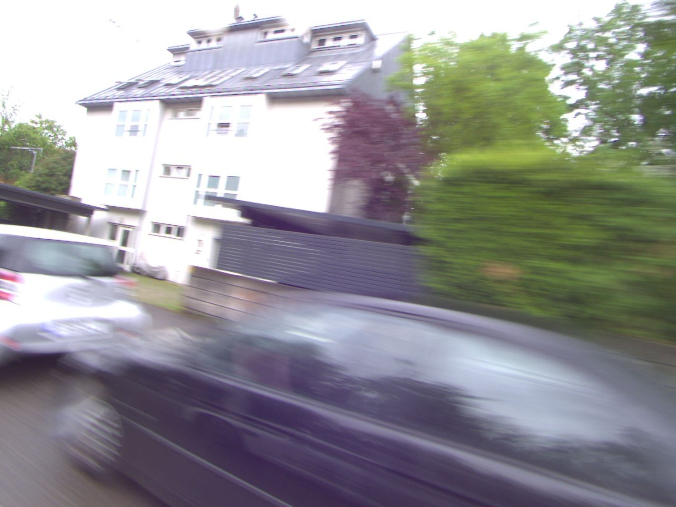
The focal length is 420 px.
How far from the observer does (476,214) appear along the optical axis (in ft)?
19.4

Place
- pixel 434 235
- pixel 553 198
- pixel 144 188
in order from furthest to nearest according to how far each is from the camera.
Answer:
pixel 144 188 → pixel 434 235 → pixel 553 198

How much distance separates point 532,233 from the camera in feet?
18.2

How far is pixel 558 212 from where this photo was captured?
5431 mm

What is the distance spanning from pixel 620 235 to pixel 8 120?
2686 inches

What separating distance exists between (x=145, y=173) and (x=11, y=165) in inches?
2369

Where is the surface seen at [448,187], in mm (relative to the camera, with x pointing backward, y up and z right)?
(-6173, 921, 1601)

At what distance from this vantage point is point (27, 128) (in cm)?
5249

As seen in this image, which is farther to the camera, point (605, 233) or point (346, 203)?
point (346, 203)

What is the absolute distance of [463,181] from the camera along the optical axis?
6060mm

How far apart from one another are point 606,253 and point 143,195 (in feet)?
63.1

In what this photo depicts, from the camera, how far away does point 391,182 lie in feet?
47.9

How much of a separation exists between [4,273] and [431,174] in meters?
5.30

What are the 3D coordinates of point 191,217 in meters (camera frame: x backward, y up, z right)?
(-18.61, 1.57, -6.67)

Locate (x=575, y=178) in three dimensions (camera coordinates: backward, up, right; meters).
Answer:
(-5.38, 0.89, 2.96)

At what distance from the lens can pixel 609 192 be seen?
5238 millimetres

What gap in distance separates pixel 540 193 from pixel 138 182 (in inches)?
734

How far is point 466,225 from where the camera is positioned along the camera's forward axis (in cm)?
596

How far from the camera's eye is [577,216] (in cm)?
536

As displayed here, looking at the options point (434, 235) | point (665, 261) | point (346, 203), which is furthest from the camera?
point (346, 203)

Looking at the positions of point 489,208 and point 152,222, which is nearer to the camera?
point 489,208

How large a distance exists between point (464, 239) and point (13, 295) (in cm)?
534
